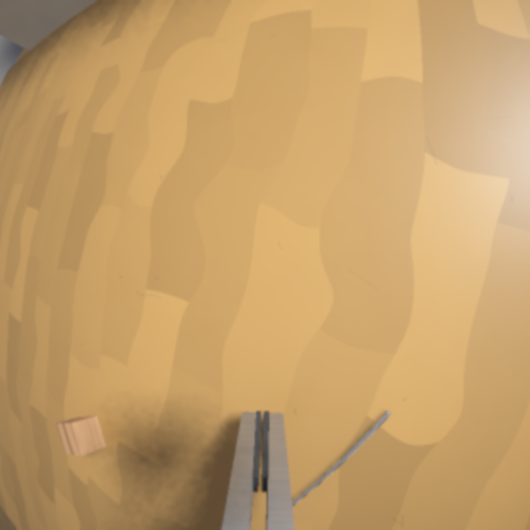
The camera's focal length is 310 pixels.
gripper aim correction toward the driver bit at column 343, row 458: 3.7 centimeters right and 1.6 centimeters down.
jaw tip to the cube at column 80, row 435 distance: 14.2 centimeters.
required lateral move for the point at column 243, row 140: Left.
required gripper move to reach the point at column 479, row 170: 9.6 centimeters right, 10.5 centimeters up and 3.7 centimeters forward.
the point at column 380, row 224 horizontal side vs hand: Right.
